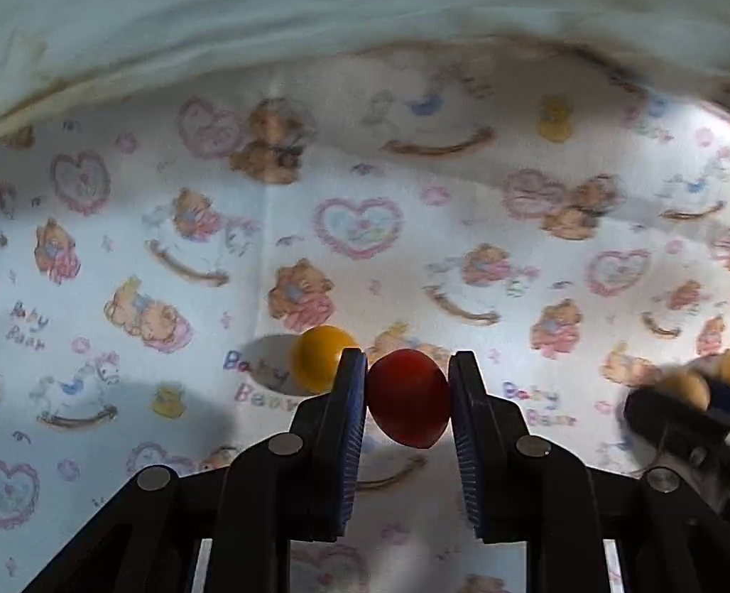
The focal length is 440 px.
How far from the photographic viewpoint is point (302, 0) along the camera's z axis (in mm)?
71

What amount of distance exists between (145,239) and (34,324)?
83mm

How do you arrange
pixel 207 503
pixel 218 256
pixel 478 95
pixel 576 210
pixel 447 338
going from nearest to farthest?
pixel 207 503 → pixel 478 95 → pixel 576 210 → pixel 218 256 → pixel 447 338

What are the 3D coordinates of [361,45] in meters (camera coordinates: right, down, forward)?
(-0.001, -0.050, 0.077)

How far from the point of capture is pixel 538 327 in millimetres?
215

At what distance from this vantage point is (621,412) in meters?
0.20

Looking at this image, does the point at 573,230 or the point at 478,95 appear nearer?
the point at 478,95

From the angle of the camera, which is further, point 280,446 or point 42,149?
point 42,149

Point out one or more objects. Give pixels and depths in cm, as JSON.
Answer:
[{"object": "white cloth", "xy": [405, 216], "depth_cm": 17.6}]

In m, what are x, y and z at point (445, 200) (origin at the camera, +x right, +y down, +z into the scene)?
(0.032, -0.038, 0.170)

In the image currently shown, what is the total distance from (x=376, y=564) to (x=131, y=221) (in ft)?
0.57

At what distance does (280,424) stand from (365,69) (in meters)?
0.14

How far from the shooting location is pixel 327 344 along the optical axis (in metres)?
0.18

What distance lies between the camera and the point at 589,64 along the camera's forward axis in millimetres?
134

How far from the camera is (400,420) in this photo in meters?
0.12

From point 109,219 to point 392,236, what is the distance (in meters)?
0.13

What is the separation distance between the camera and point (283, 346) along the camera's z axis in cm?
20.0

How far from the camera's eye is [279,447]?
0.270 ft
